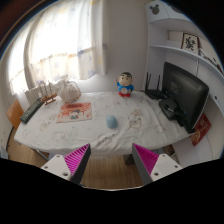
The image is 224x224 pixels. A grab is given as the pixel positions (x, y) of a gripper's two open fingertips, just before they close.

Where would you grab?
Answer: [[104, 122], [118, 122]]

